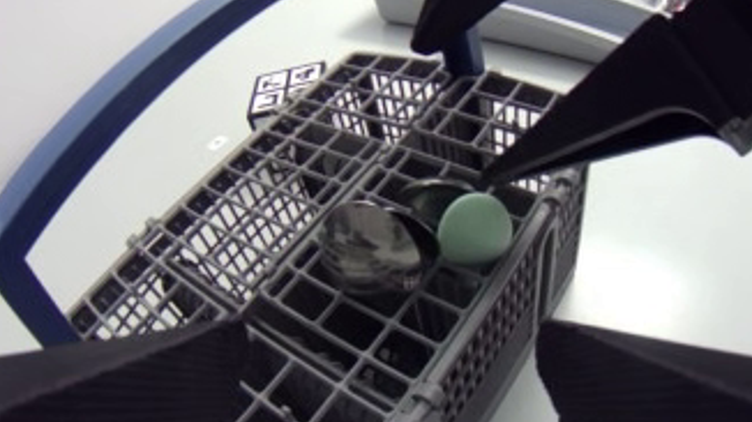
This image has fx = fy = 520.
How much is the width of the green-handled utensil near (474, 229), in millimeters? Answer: Around 25 mm across.
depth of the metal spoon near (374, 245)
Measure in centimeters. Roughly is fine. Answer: 16 cm from the camera.
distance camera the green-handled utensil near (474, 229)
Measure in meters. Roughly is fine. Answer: About 0.16 m.
